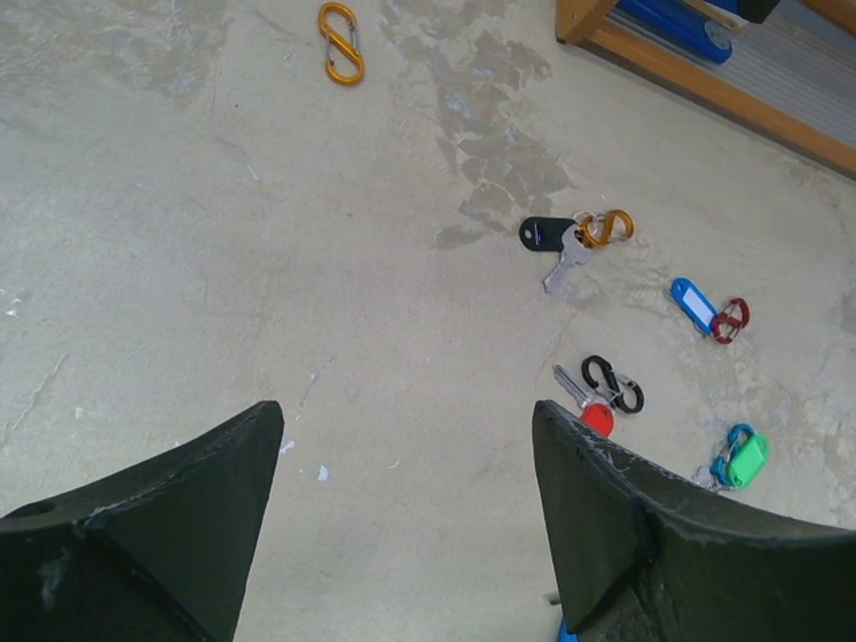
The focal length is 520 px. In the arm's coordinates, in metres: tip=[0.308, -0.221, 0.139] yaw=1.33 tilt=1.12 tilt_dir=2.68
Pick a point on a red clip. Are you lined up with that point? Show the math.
Red clip: at (726, 327)
Spot straight below the gripper: (315, 431)
Error right in the picture ≈ 0.301 m
Error up in the picture ≈ 0.079 m
Picture right, in the arm's axes = (cos(yaw), sin(yaw)) = (cos(1.33), sin(1.33)) = (0.238, 0.971)
Picture up, in the arm's axes = (-sin(yaw), cos(yaw)) = (-0.971, 0.238)
Move = error right * picture right + error up * picture up = 0.301 * (0.238, 0.971) + 0.079 * (-0.971, 0.238) = (-0.005, 0.311) m
Goal = tip + move = (0.308, -0.221) + (-0.005, 0.311) = (0.303, 0.090) m
Distance to move = sqrt((-0.005)^2 + 0.311^2) = 0.311 m
Lined up (within 0.02 m)? 0.311 >= 0.02, so no
